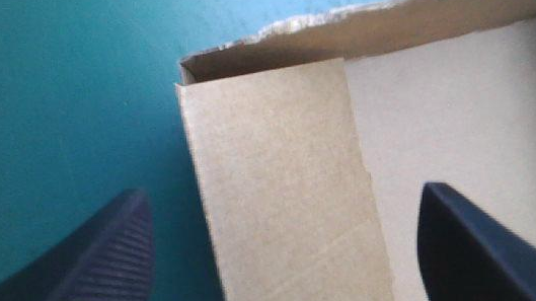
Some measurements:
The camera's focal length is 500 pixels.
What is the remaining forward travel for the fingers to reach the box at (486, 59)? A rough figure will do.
18 centimeters.
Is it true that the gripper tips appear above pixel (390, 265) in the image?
Yes.
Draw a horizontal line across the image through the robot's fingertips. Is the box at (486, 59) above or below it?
In the image, the box at (486, 59) is above the robot's fingertips.
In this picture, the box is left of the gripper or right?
Right, judging by the image.
